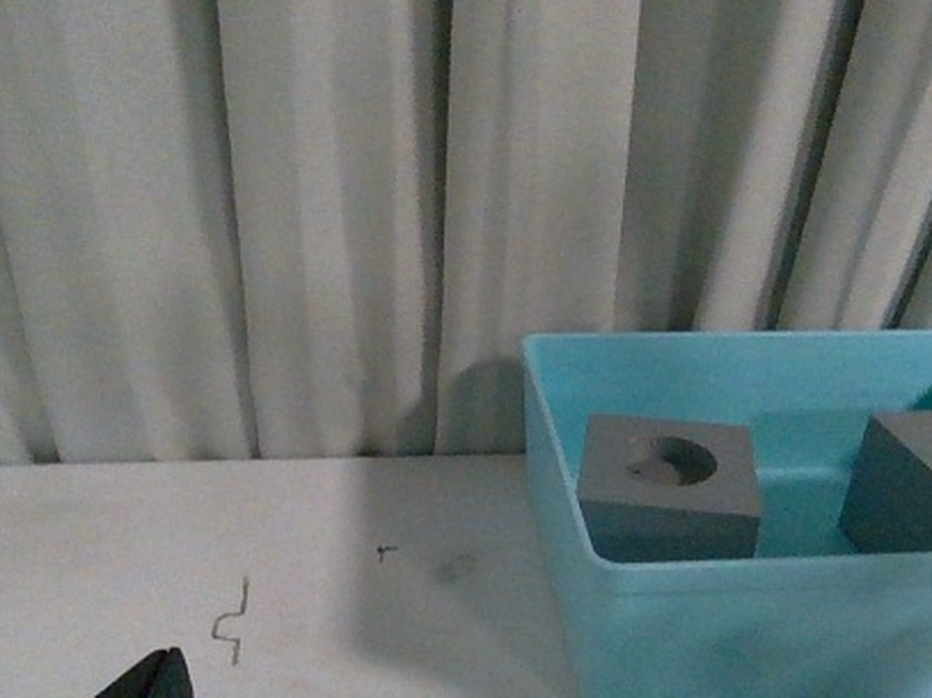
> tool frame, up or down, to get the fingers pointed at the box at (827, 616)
down
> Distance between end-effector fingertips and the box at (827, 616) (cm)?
32.2
